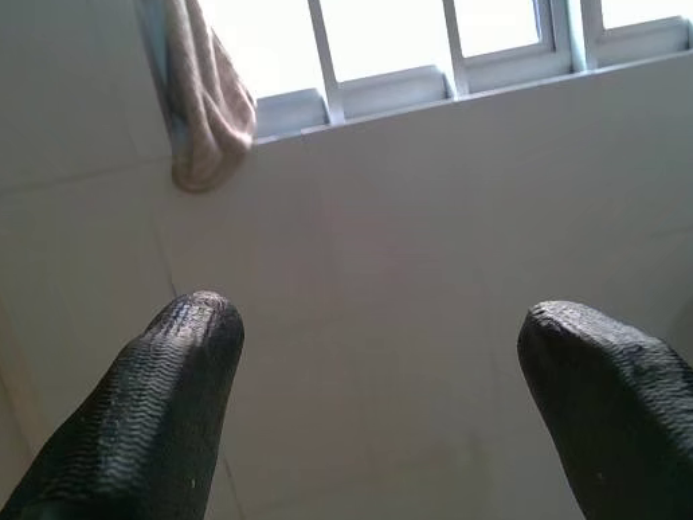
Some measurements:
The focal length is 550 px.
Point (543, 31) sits 76.0 cm from the camera.
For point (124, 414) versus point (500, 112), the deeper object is point (500, 112).
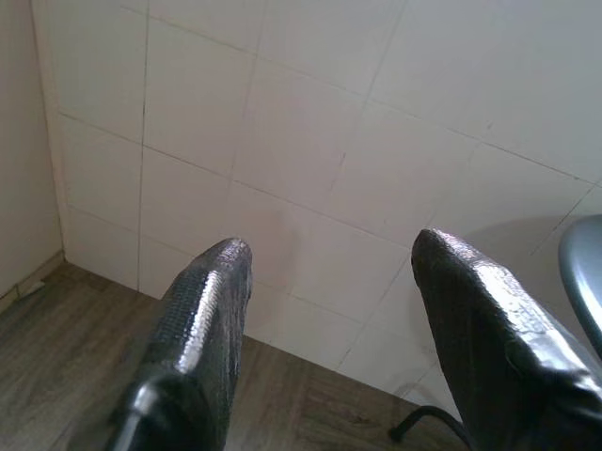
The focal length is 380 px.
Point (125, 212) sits 84.6 cm from the camera.
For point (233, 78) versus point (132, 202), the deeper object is point (132, 202).
